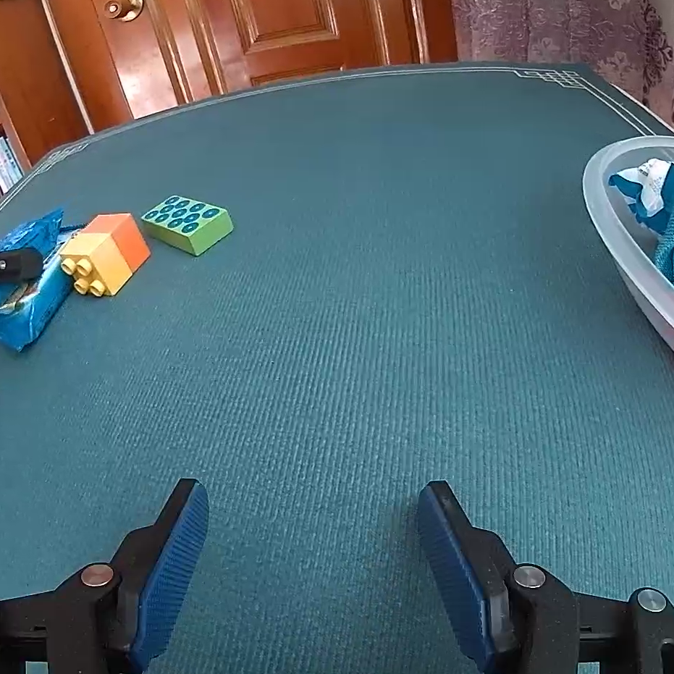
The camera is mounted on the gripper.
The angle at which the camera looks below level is 46°.
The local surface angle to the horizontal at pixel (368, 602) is 0°.
